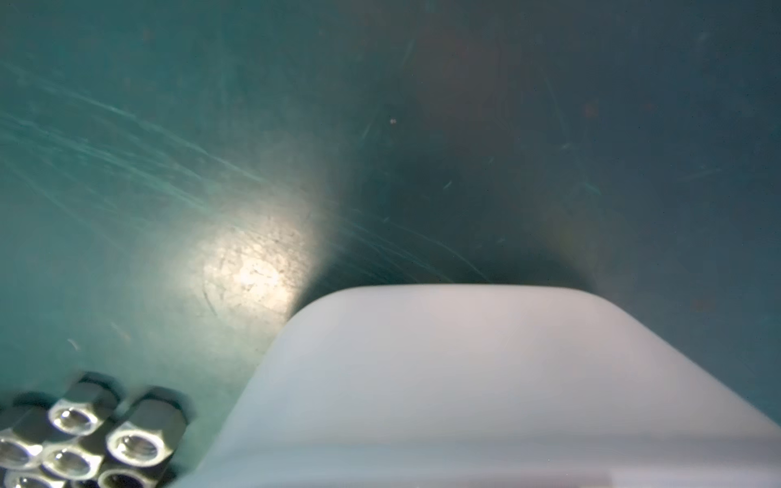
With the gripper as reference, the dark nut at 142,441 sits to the left.
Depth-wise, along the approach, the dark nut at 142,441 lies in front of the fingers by 7 mm.
